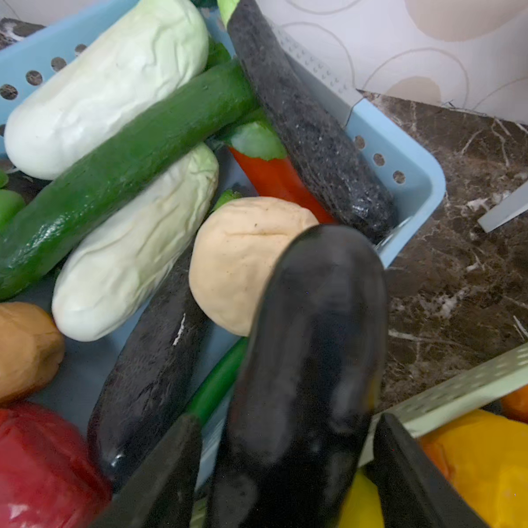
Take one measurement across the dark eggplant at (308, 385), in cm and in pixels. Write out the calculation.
Physical span ≈ 3.6 cm
Opposite edges: (241, 366), (375, 404)
Span in pixels = √((375 − 241)² + (404 − 366)²) = 139 px
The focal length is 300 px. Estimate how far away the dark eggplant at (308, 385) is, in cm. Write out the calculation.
Depth = focal length × physical span ÷ span in pixels = 300 × 3.6 ÷ 139 = 7.8 cm
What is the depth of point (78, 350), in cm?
18.6
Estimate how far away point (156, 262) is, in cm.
17.4
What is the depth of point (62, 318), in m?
0.152
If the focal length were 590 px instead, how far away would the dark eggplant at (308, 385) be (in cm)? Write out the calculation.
Depth = focal length × physical span ÷ span in pixels = 590 × 3.6 ÷ 139 = 15.3 cm
